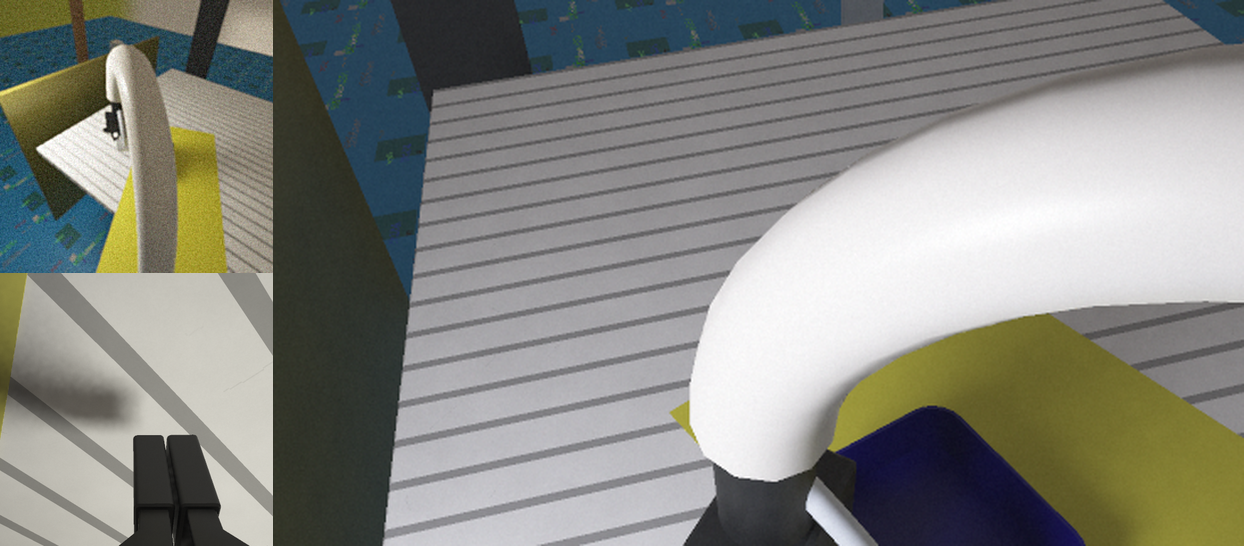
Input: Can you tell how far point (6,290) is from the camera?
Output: 80 millimeters
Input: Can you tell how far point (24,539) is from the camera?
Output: 165 millimeters
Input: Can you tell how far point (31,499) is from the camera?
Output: 141 millimeters
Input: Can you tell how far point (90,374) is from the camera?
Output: 97 millimeters
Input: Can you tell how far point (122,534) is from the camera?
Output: 158 millimeters
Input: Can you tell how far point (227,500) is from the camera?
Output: 136 millimeters
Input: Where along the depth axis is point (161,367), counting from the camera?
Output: 94 millimeters
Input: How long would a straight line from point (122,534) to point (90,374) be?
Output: 107 millimeters
